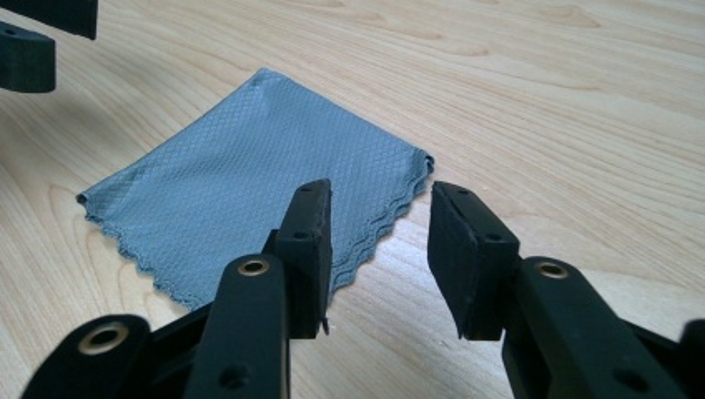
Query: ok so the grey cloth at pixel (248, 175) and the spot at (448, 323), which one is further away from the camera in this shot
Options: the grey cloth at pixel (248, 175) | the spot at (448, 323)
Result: the grey cloth at pixel (248, 175)
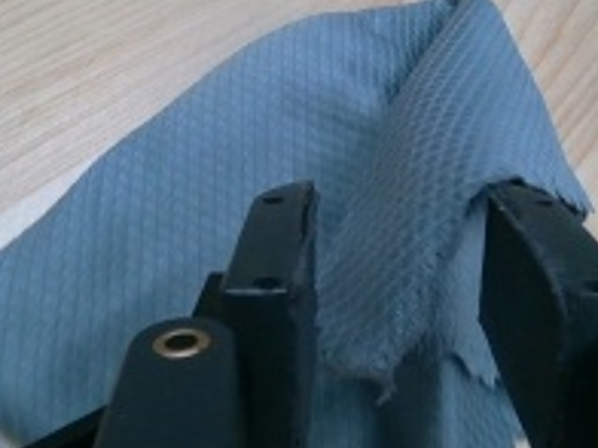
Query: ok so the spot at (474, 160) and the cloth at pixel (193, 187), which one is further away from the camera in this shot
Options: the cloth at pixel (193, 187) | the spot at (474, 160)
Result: the cloth at pixel (193, 187)
